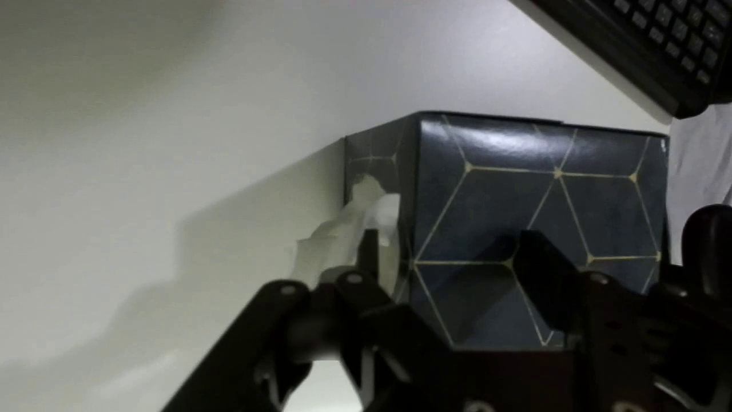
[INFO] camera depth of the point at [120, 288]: 23 cm
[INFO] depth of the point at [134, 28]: 22 cm
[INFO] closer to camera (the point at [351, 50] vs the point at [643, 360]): the point at [643, 360]
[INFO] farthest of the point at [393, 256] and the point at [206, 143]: the point at [206, 143]
